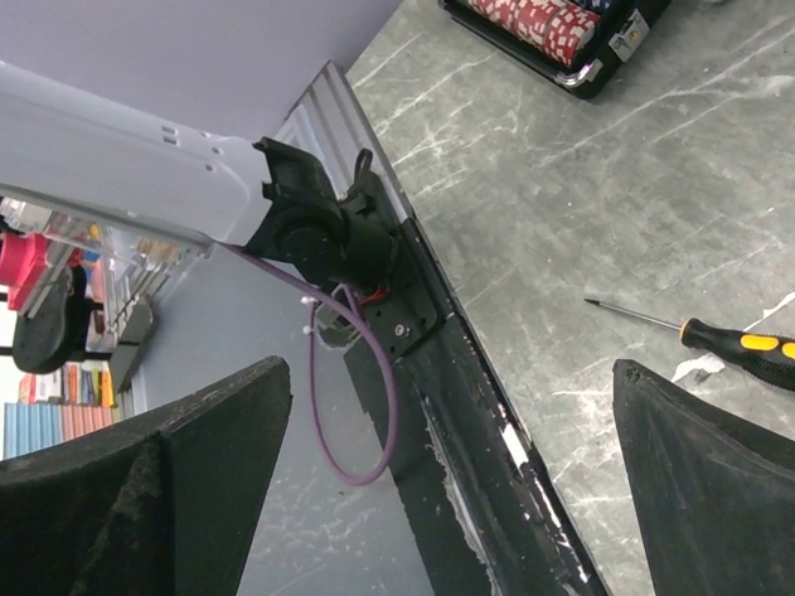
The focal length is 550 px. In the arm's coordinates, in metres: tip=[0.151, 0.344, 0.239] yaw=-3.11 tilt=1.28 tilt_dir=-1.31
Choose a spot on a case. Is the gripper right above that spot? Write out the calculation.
Case: at (595, 59)
Spot straight below the gripper: (700, 430)
Gap right in the picture ≈ -0.024 m
Gap up in the picture ≈ 0.252 m
Picture right, in the arm's axes = (cos(yaw), sin(yaw)) = (cos(-3.11), sin(-3.11)) = (-1.000, -0.032)
Picture up, in the arm's axes = (-sin(yaw), cos(yaw)) = (0.032, -1.000)
Move = gap right × picture right + gap up × picture up = -0.024 × (-1.000, -0.032) + 0.252 × (0.032, -1.000) = (0.032, -0.251) m
Goal = tip + move = (0.151, 0.344) + (0.032, -0.251) = (0.183, 0.093) m
Length of the move = √(0.032² + (-0.251)²) = 0.253 m
Lined up (within 0.02 m)? 0.253 ≥ 0.02, so no
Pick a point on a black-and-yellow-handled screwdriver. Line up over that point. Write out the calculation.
Black-and-yellow-handled screwdriver: at (791, 364)
Spot straight below the gripper: (700, 430)
Gap right in the picture ≈ 0.056 m
Gap up in the picture ≈ 0.027 m
Picture right, in the arm's axes = (cos(yaw), sin(yaw)) = (cos(-3.11), sin(-3.11)) = (-1.000, -0.032)
Picture up, in the arm's axes = (-sin(yaw), cos(yaw)) = (0.032, -1.000)
Move = gap right × picture right + gap up × picture up = 0.056 × (-1.000, -0.032) + 0.027 × (0.032, -1.000) = (-0.055, -0.029) m
Goal = tip + move = (0.151, 0.344) + (-0.055, -0.029) = (0.096, 0.315) m
Length of the move = √((-0.055)² + (-0.029)²) = 0.062 m
Lined up before the move (within 0.02 m)? 0.062 ≥ 0.02, so no
